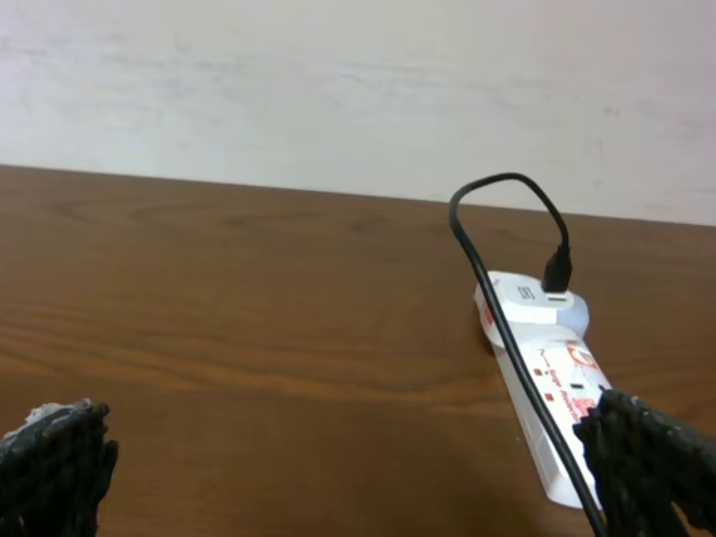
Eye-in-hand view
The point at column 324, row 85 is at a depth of 560 millimeters.
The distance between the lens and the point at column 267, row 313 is 395 millimeters.
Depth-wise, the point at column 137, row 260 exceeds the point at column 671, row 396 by 85 millimeters.
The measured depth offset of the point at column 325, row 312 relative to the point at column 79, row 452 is 320 millimeters.
